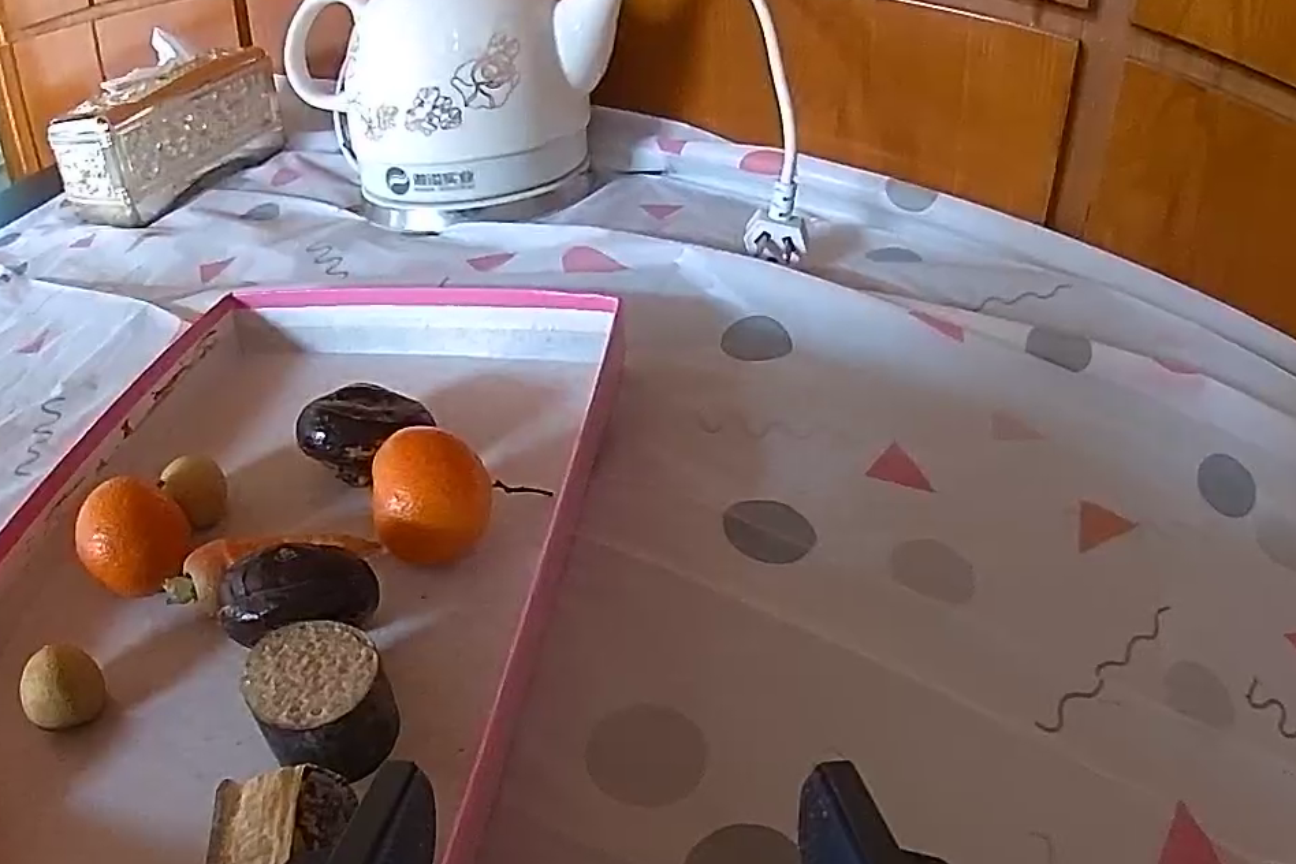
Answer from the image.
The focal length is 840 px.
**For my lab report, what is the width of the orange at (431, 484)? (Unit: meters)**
roughly 0.034 m

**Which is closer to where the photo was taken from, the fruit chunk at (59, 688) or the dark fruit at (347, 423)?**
Should be the fruit chunk.

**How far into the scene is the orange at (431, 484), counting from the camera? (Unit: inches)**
Estimated at 9.2 in.

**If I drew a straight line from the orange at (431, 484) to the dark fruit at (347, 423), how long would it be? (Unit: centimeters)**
Approximately 4.9 cm.

